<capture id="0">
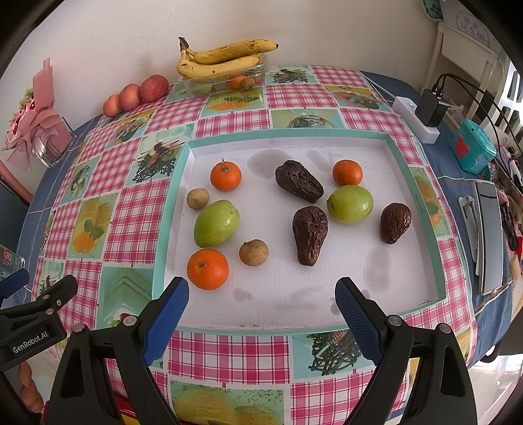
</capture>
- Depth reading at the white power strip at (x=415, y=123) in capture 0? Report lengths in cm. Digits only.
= 25.4
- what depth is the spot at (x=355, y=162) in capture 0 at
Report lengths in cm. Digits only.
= 20.3
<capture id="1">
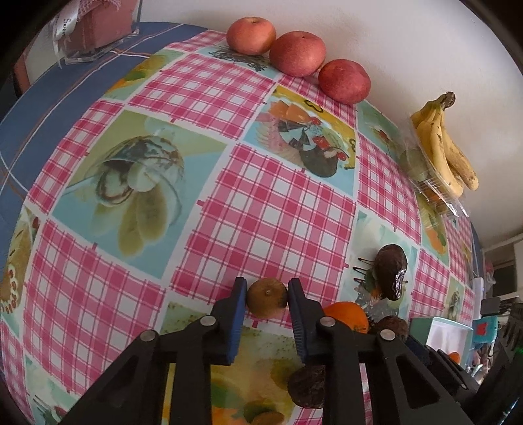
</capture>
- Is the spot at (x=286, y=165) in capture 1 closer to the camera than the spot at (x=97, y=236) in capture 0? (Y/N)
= Y.
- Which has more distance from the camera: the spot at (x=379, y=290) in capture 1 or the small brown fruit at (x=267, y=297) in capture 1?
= spot at (x=379, y=290) in capture 1
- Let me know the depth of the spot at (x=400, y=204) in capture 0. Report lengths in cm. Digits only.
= 17.3
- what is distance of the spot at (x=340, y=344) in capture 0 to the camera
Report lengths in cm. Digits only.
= 15.5
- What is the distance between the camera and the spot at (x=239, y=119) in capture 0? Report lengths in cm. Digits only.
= 29.4
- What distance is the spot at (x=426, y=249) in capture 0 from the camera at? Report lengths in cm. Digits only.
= 17.1
